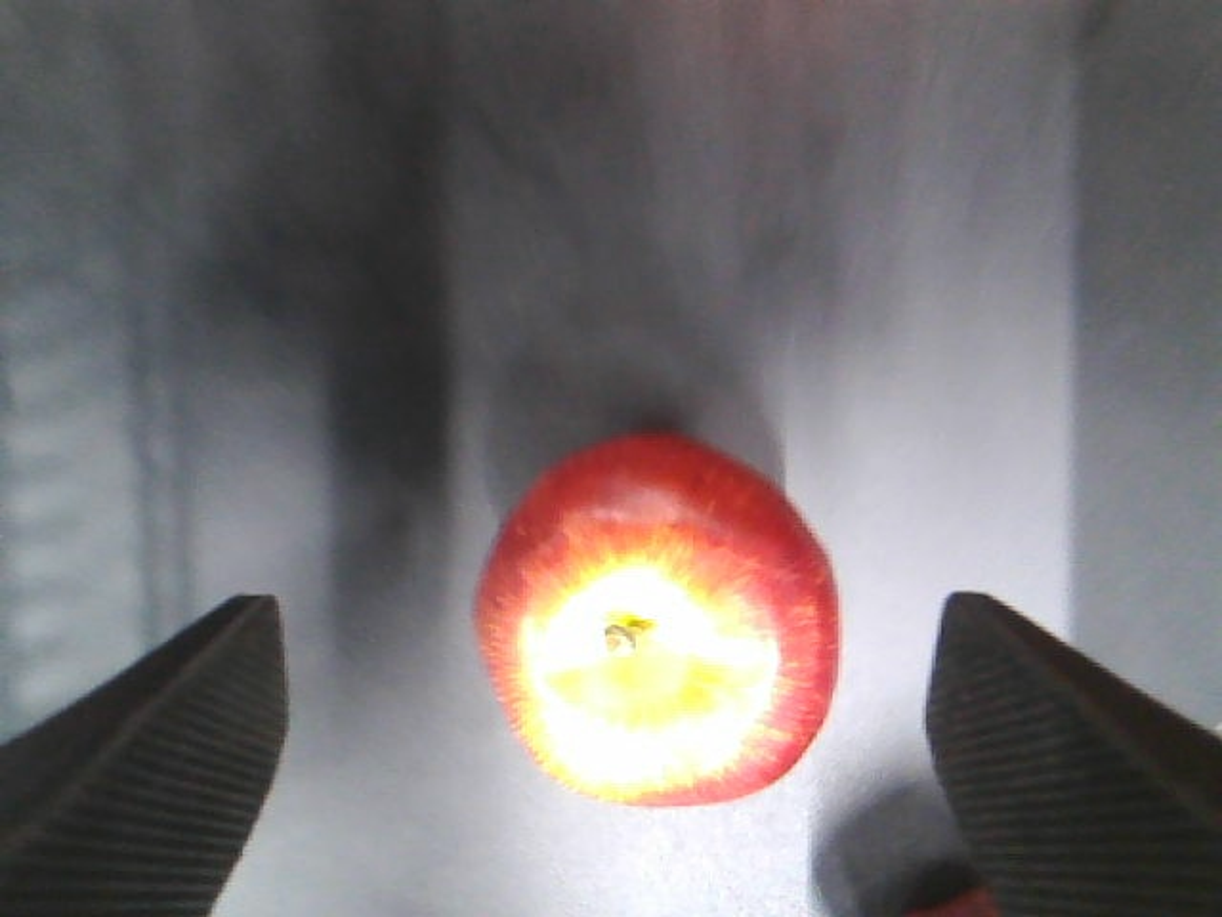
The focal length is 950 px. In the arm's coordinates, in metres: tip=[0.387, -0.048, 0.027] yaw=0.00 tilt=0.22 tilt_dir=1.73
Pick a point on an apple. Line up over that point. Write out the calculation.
Apple: at (653, 616)
Spot straight below the gripper: (627, 560)
Error right in the image ~ 0.005 m
Error up in the image ~ -0.010 m
Image right, in the arm's axes = (cos(yaw), sin(yaw)) = (cos(0.00), sin(0.00)) = (1.000, 0.000)
Image up, in the arm's axes = (-sin(yaw), cos(yaw)) = (0.000, 1.000)
Move = error right * image right + error up * image up = 0.005 * (1.000, 0.000) + (-0.010) * (0.000, 1.000) = (0.005, -0.010) m
Target = tip + move = (0.387, -0.048) + (0.005, -0.010) = (0.392, -0.058) m
Distance to move = sqrt(0.005**2 + (-0.010)**2) = 0.011 m
Lined up before the move (within 0.02 m)? 0.011 < 0.02, so yes
